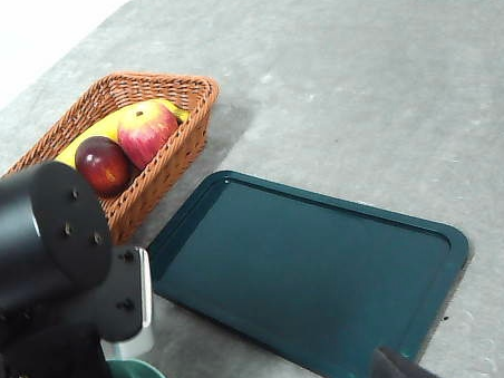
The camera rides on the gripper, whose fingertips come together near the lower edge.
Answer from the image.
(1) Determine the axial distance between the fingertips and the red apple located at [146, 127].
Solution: Looks like 44.2 cm.
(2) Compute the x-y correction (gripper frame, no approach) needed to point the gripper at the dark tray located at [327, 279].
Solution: It's 11.9 cm to the right and 10.9 cm down in the gripper's frame.
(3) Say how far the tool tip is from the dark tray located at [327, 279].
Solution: Something like 32.3 cm.
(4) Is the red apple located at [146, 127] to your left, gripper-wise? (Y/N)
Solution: Y
